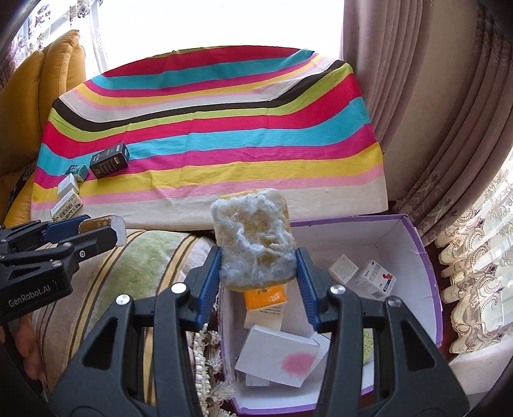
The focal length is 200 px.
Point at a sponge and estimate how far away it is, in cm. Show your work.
Position in the image: (254, 239)
Opposite edges: (217, 245), (292, 234)
Size in pixels = √((292 − 217)² + (245 − 234)²) = 76 px
Real size ≈ 4.4 cm
Depth = focal length × real size ÷ size in pixels = 200 × 4.4 ÷ 76 = 11.6 cm
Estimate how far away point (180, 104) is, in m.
0.493
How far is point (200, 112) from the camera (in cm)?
45.8
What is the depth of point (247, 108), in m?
0.470
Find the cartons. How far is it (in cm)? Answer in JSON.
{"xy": [372, 277], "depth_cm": 27.8}
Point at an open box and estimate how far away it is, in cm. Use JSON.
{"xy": [423, 256], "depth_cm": 22.8}
